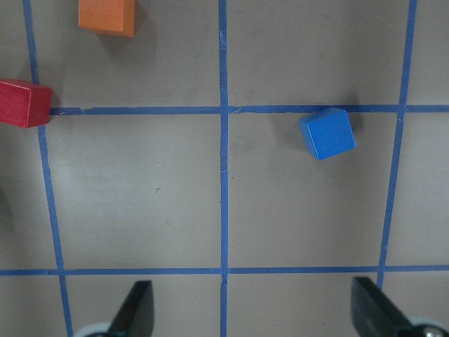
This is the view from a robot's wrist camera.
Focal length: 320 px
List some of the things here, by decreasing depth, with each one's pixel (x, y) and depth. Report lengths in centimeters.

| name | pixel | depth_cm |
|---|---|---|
| blue cube | [327, 133] | 39.1 |
| red block | [23, 104] | 38.3 |
| orange block | [116, 17] | 36.0 |

